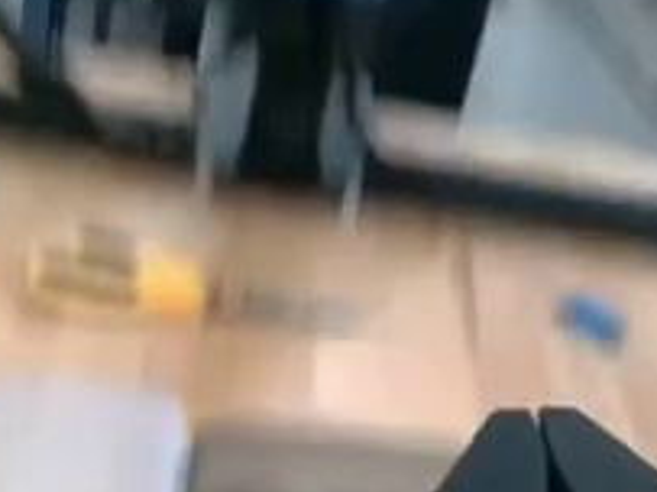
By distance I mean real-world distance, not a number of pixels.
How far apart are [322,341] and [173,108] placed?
0.896ft

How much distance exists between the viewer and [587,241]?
0.81 metres

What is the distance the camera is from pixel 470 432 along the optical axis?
0.57 m

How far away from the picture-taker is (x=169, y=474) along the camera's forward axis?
0.49 metres

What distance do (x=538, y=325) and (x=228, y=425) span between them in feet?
0.82

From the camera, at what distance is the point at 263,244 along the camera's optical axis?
2.302 feet

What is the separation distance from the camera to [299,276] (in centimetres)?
67.7

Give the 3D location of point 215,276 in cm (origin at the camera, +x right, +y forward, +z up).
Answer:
(-6.9, 65.7, -2.0)

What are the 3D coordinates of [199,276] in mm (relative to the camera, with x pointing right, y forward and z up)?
(-77, 644, -19)

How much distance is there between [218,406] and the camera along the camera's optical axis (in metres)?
0.55

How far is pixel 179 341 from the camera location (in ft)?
1.93

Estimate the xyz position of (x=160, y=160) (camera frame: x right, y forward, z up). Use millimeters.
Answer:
(-121, 779, 62)

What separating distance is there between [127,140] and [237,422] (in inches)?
11.98

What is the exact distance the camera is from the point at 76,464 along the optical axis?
48.8cm

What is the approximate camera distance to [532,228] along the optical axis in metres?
0.81
